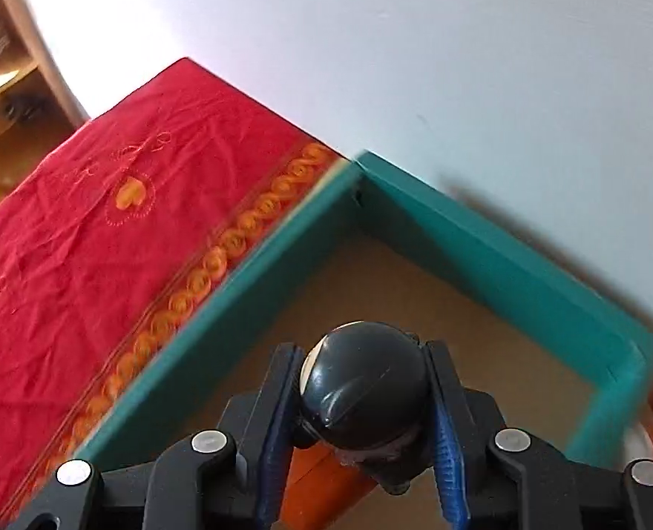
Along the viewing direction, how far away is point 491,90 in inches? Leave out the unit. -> 7.0
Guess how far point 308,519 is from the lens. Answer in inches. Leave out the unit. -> 4.5
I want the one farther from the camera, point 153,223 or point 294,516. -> point 153,223
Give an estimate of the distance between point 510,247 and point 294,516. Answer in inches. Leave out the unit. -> 5.9
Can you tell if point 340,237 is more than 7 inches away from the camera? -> yes
